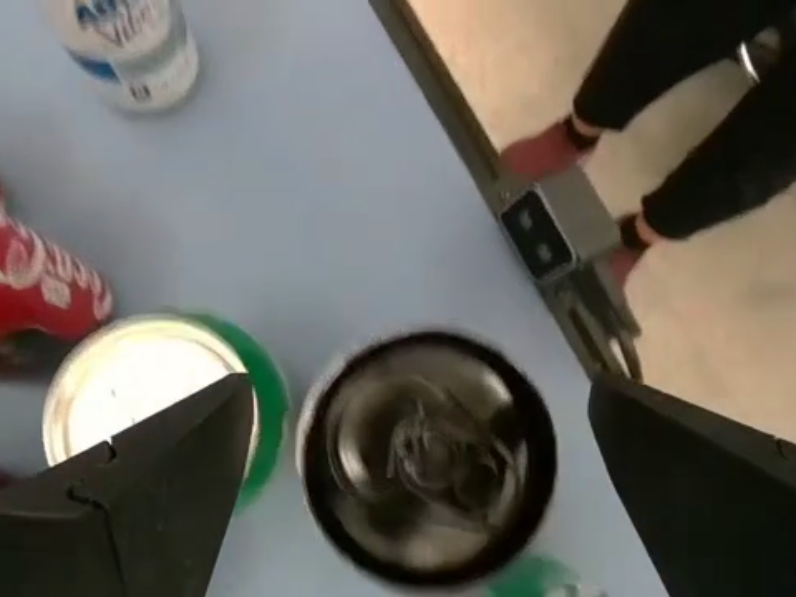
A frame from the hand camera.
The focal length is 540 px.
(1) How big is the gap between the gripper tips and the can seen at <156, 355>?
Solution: Roughly 78 millimetres.
